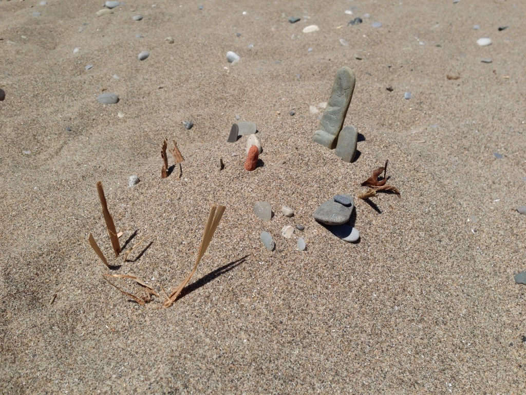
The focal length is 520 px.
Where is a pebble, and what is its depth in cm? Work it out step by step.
Location: (332, 213)
Edge pixels: (314, 213), (352, 212)
Size in the image = sqrt((352 - 314)^2 + (213 - 212)^2) = 38 px
Actual size: about 4.8 cm
Distance from the camera = focal length * actual size / size in the image = 520 * 4.8 / 38 = 65.7 cm
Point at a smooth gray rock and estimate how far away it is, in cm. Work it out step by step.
Location: (335, 108)
Edge pixels: (324, 146), (349, 69)
Size in the image = sqrt((349 - 324)^2 + (146 - 69)^2) = 81 px
Actual size: about 11.8 cm
Distance from the camera = focal length * actual size / size in the image = 520 * 11.8 / 81 = 75.8 cm
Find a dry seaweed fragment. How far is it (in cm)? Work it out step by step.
Location: (202, 249)
Edge pixels: (169, 306), (222, 204)
Size in the image = sqrt((222 - 169)^2 + (306 - 204)^2) = 115 px
Actual size: about 12.7 cm
Distance from the camera = focal length * actual size / size in the image = 520 * 12.7 / 115 = 57.4 cm
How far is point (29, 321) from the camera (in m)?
0.597
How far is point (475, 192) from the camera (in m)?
0.781
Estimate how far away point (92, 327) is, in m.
0.593
